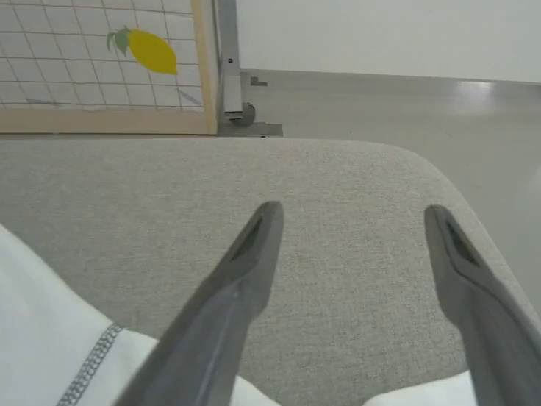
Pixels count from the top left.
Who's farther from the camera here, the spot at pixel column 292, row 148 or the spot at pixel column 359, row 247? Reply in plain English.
My answer is the spot at pixel column 292, row 148.

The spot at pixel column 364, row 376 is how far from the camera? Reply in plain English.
Estimated at 0.202 m.

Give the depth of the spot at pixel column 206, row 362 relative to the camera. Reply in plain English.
0.070 m, roughly.

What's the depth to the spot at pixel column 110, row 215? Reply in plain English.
Around 0.263 m.

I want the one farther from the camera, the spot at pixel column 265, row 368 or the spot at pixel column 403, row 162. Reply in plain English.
That's the spot at pixel column 403, row 162.

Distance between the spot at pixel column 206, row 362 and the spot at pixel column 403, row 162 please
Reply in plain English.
~0.308 m

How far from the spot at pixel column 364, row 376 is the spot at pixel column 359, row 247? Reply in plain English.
approx 0.087 m

